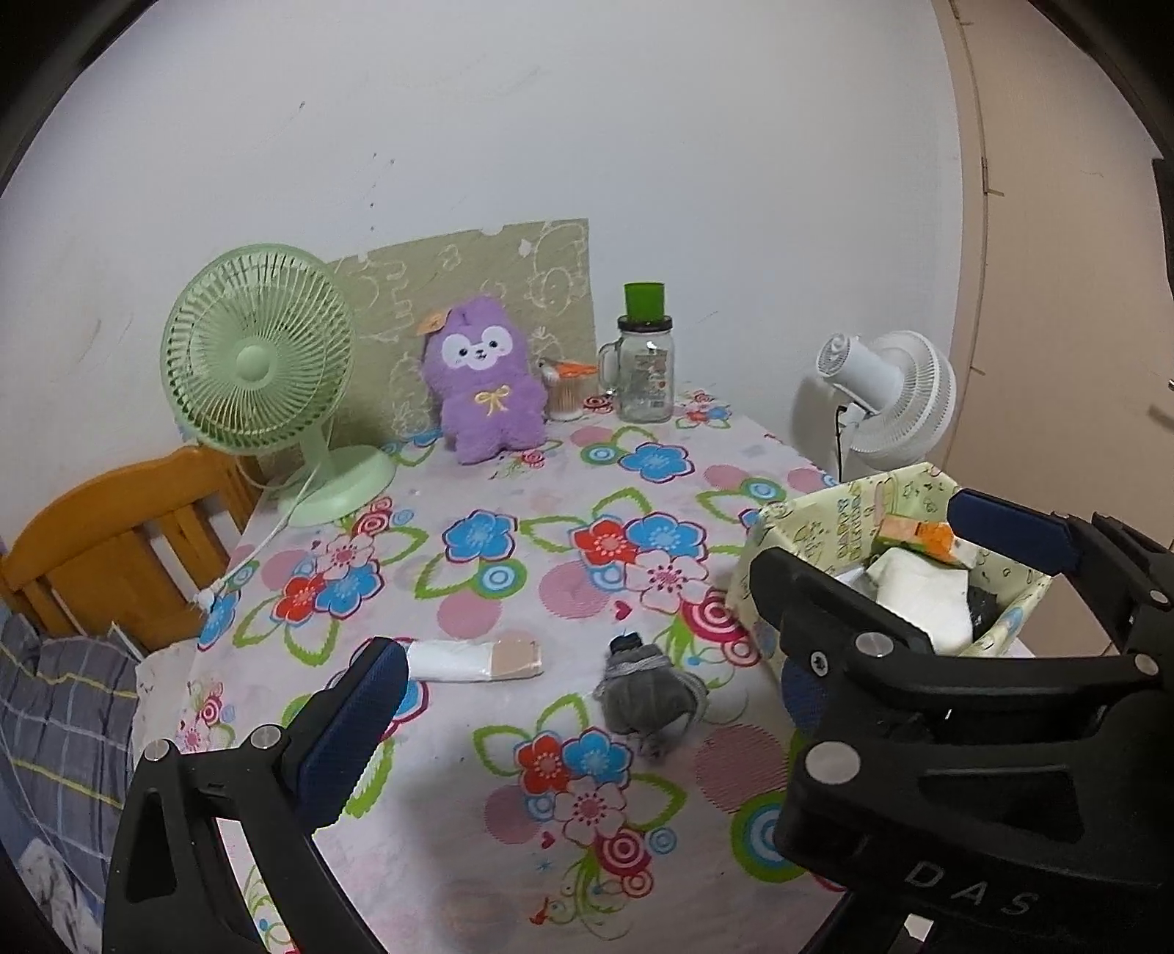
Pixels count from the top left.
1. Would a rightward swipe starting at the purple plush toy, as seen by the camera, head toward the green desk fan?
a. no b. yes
a.
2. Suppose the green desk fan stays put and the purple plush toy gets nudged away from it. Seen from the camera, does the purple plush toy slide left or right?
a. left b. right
b.
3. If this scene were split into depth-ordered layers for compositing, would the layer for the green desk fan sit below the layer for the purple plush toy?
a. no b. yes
a.
